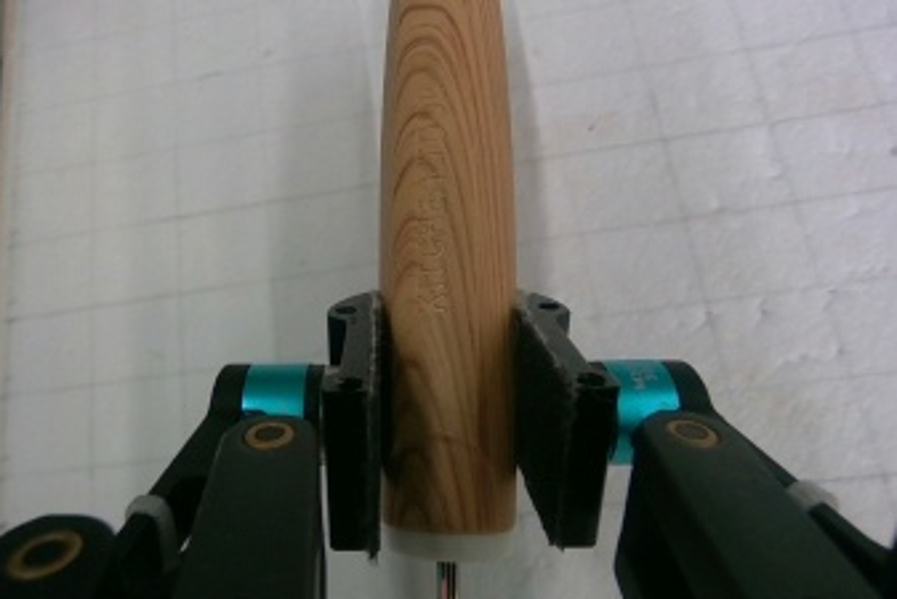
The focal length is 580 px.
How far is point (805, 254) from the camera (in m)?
0.123
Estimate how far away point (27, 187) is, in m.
0.155
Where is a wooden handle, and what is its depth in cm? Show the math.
Pixel: (448, 238)
Edges: (381, 267), (515, 267)
Size in pixels = 515 - 381 = 134 px
Physical size ≈ 2.0 cm
Distance = focal length * physical size / size in pixels = 580 * 2.0 / 134 = 8.7 cm
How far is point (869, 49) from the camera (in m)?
0.132
